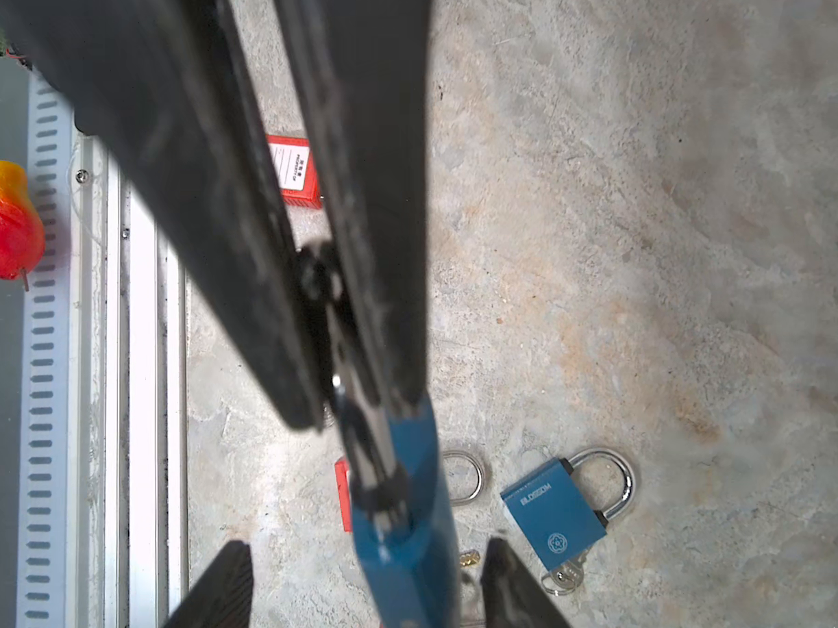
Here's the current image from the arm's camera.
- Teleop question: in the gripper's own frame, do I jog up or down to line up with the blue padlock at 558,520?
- In gripper coordinates, the vertical direction toward the blue padlock at 558,520 is down.
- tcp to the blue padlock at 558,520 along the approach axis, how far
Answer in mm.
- The fingertips would come level with the blue padlock at 558,520 after a forward move of 117 mm.
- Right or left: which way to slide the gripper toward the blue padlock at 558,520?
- Measured against the claw, the blue padlock at 558,520 lies right.
